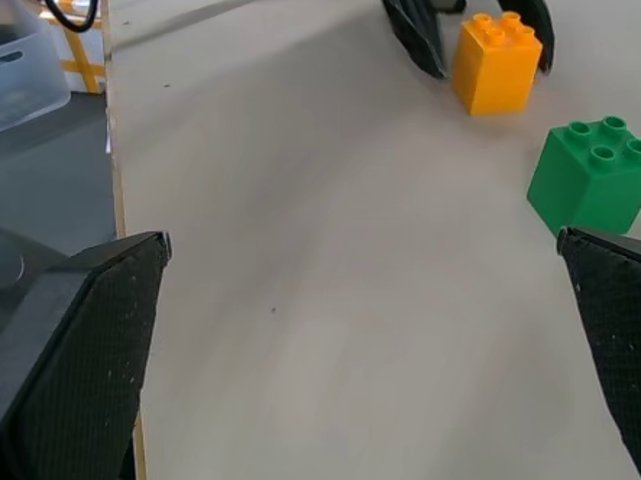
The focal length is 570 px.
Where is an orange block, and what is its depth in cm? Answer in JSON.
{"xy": [498, 52], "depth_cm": 26.3}
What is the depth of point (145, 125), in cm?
28.0
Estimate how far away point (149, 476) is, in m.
0.163
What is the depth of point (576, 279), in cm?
9.9
